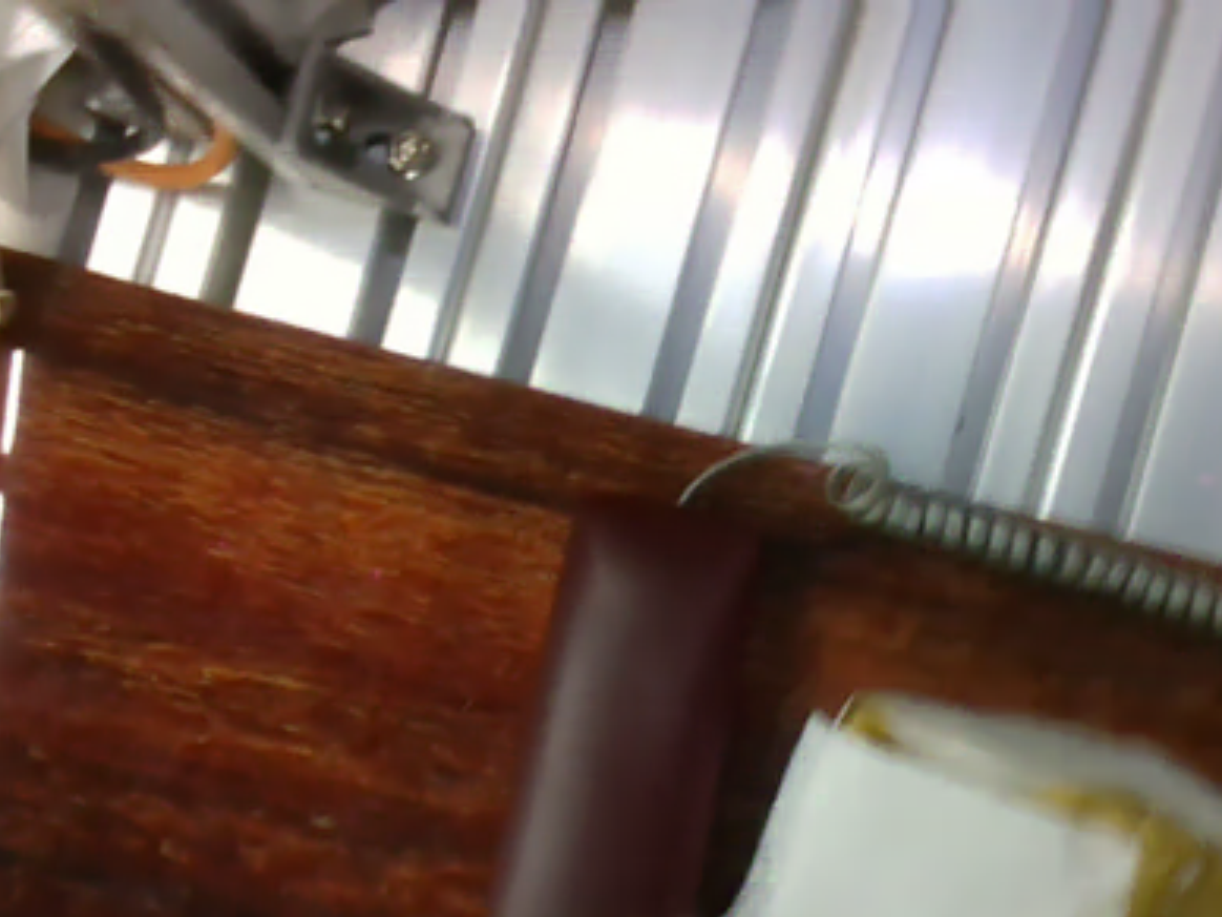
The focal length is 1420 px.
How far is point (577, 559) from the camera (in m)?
0.341
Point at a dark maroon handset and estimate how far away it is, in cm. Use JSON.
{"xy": [631, 720], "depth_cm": 33.4}
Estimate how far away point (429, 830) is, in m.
0.360
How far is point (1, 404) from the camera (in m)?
0.366
